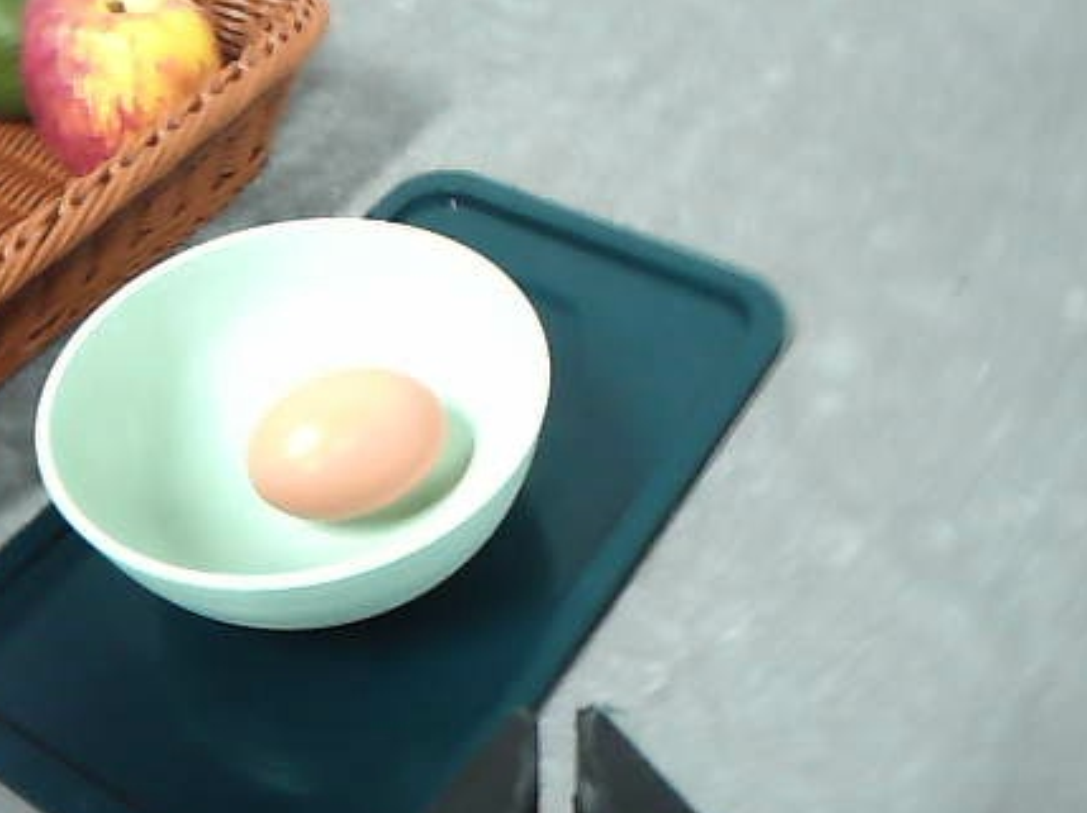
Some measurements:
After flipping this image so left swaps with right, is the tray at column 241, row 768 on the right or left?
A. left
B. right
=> B
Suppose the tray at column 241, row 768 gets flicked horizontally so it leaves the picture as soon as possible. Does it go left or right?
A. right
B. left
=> B
